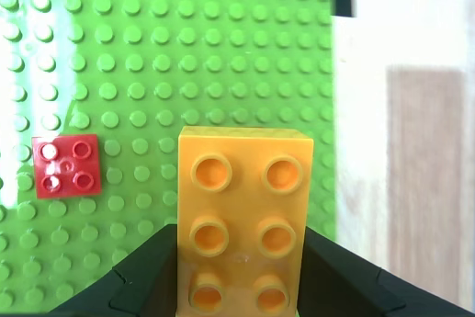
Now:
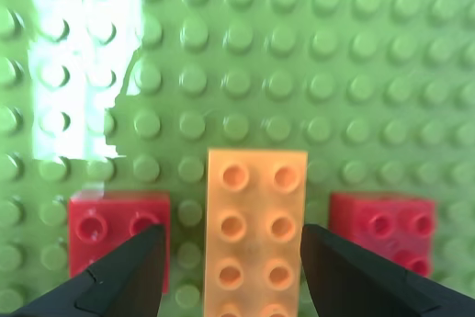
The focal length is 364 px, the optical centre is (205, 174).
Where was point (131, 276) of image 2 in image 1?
on the gripper
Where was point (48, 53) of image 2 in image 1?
out of view
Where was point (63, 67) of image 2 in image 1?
out of view
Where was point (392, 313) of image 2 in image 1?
on the gripper
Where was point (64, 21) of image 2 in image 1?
out of view
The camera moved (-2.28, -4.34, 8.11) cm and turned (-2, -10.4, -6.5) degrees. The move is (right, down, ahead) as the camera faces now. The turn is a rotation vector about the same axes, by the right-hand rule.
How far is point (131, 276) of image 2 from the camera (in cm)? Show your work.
In image 1: it moves with the camera, so can't triangulate
Estimated depth ≈ 7.0 cm
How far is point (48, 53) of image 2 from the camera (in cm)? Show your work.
In image 1: out of view, so can't triangulate
Estimated depth ≈ 12.4 cm
